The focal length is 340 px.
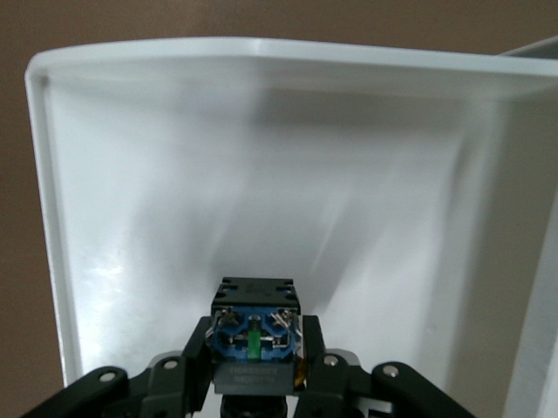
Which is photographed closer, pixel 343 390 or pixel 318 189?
pixel 343 390

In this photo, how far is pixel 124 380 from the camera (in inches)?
4.23

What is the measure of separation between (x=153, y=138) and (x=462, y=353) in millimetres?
193

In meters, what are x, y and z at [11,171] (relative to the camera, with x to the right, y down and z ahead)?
(-0.219, -0.032, 0.272)

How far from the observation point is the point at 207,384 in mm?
135

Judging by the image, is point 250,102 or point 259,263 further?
point 259,263

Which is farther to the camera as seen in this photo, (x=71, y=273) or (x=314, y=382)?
(x=71, y=273)

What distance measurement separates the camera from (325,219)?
0.17 meters

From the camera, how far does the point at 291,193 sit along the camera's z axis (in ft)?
0.54

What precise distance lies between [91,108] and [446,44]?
1.010 ft

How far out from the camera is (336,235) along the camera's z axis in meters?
0.17

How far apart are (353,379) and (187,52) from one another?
11.3 centimetres

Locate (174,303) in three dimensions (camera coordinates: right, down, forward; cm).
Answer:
(-5.3, 4.6, 16.7)

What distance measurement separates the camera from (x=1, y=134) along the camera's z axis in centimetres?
26.5

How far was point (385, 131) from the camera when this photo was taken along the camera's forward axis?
0.16 meters

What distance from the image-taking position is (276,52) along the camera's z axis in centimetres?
8.9

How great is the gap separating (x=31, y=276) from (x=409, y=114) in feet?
1.08
